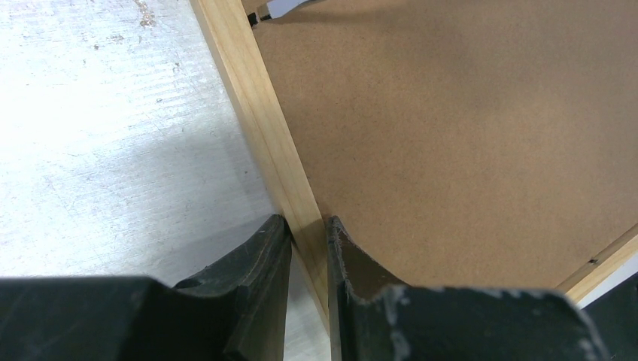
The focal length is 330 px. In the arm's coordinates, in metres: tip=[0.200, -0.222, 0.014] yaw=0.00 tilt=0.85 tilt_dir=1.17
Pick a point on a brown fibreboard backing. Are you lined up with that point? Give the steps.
Brown fibreboard backing: pixel (459, 101)
Going straight down, the gripper lands at: (306, 221)
Offset right in the image ≈ 0.092 m
Offset up in the image ≈ 0.059 m
Image right, in the arm's axes = (cos(yaw), sin(yaw)) = (cos(0.00), sin(0.00)) = (1.000, 0.000)
Image up, in the arm's axes = (-sin(yaw), cos(yaw)) = (0.000, 1.000)
Move = offset right × image right + offset up × image up = 0.092 × (1.000, 0.000) + 0.059 × (0.000, 1.000) = (0.092, 0.059) m
Goal = tip + move = (0.200, -0.222) + (0.092, 0.059) = (0.292, -0.163) m
Distance to move = √(0.092² + 0.059²) = 0.109 m
Lined up (within 0.02 m)? 0.109 ≥ 0.02, so no
